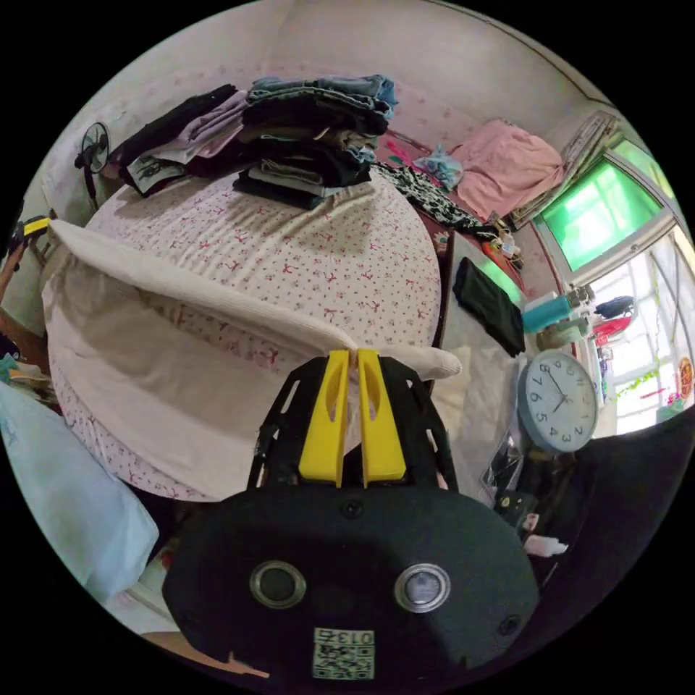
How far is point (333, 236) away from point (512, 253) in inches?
43.67

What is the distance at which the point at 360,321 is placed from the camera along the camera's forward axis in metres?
0.385

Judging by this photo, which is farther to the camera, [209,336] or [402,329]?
[402,329]

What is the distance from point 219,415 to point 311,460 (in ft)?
0.926

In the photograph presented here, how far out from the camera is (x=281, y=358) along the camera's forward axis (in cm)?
32.1

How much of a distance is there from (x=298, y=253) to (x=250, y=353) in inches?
9.14

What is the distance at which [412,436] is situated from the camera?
0.068 metres

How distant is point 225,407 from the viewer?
0.271m

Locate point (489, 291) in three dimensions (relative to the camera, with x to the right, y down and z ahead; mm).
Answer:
(397, -169, 473)

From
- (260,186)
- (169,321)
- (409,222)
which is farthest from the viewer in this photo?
(409,222)

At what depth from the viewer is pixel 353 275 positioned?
41.3cm

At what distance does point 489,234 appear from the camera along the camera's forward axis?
773mm

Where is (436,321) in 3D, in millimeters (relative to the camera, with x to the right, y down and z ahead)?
(209, -70, 448)

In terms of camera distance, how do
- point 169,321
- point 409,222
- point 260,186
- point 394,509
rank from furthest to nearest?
1. point 409,222
2. point 260,186
3. point 169,321
4. point 394,509

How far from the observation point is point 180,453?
0.737 ft

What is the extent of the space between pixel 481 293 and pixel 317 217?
47.2cm

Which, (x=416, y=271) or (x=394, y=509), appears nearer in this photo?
(x=394, y=509)

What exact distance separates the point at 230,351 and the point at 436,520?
1.114 feet

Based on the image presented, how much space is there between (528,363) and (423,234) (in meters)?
0.527

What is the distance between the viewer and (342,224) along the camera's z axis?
1.488 feet

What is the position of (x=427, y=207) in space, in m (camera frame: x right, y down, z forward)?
(0.347, -0.635, 0.719)

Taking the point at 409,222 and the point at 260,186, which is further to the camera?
the point at 409,222

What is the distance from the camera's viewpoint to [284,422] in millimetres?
74
